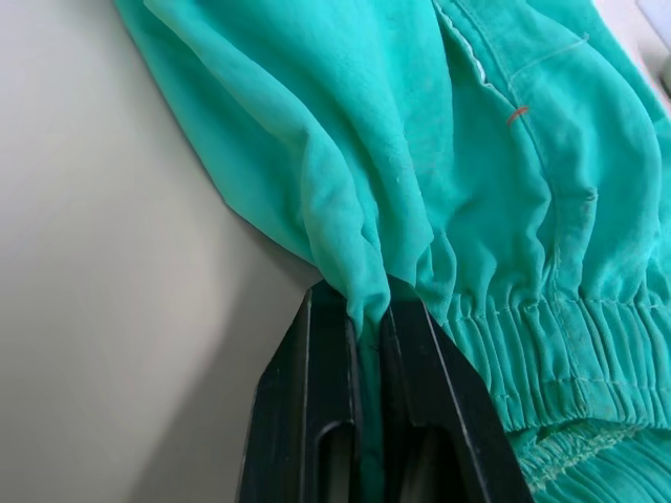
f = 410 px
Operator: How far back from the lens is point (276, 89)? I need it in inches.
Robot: 3.3 in
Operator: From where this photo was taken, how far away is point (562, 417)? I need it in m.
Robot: 0.090 m
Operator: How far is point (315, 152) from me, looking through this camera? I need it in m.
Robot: 0.080 m
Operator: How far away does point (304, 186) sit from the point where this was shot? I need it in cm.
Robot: 8.1 cm
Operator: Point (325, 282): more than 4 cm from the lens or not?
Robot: yes
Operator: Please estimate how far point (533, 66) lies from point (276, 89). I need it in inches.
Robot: 3.4 in
